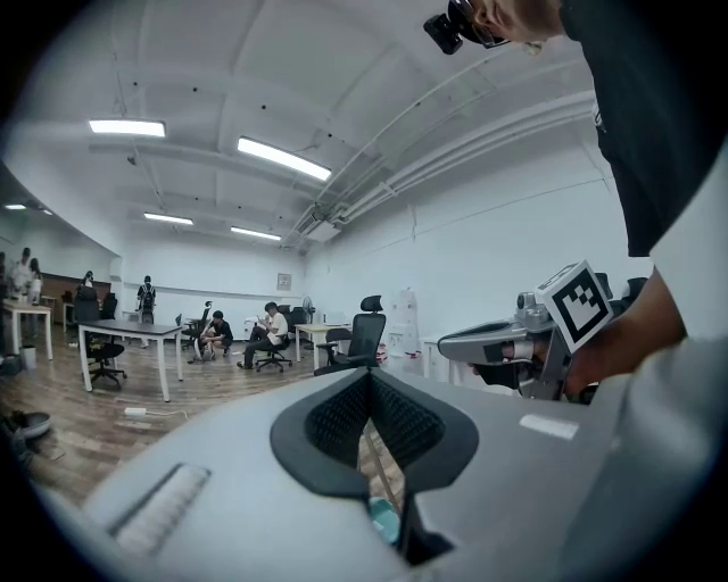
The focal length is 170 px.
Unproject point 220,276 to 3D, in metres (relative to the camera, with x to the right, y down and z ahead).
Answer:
(-4.156, -0.337, 3.992)

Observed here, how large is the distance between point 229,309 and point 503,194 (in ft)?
20.606

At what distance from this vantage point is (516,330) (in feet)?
0.466

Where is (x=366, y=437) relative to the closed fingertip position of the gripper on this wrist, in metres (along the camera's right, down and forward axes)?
(-0.010, 1.169, 1.044)

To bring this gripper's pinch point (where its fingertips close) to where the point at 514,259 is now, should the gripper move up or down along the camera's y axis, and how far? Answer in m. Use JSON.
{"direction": "up", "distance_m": 0.356}

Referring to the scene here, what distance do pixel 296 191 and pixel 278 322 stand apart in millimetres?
2451

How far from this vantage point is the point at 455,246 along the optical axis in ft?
6.478

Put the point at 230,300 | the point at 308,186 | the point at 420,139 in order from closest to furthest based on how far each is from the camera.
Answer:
the point at 420,139 < the point at 308,186 < the point at 230,300

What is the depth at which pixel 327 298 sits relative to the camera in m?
4.294

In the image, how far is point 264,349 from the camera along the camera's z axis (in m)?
2.574

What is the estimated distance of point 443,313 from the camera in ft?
6.719

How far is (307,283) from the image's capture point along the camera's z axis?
5350mm

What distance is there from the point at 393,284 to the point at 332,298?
1.870 m

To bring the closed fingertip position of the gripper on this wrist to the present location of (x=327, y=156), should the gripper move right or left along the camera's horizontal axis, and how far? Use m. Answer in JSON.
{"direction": "left", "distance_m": 0.687}

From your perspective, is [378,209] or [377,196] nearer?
[377,196]

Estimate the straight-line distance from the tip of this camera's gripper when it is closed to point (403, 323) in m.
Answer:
2.245

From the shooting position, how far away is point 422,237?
7.717ft

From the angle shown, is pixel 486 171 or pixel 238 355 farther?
pixel 238 355

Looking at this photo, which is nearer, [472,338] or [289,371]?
[472,338]

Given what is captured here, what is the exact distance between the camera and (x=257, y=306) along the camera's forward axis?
4640 millimetres

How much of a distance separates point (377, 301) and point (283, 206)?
133.45 inches

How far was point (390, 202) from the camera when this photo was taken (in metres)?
2.872

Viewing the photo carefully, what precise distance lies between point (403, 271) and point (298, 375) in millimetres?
2338

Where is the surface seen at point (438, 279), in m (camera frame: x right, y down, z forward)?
(0.926, -0.125, 2.135)

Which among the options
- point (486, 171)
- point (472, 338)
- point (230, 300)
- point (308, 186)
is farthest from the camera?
point (230, 300)

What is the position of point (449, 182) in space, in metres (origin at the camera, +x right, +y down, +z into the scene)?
(1.154, -1.487, 2.041)

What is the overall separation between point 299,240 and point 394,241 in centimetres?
307.7
